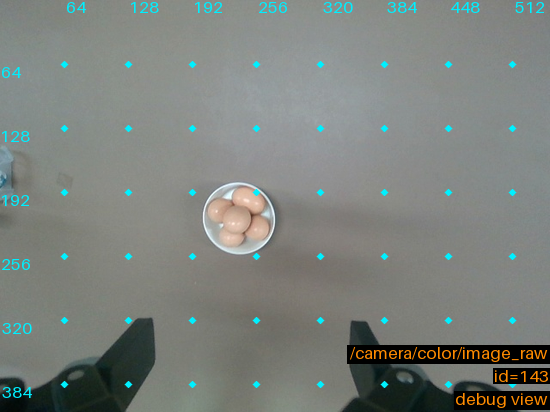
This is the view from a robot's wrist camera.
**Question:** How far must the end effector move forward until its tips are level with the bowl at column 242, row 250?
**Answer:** 388 mm

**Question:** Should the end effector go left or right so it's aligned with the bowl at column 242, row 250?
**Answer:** Left

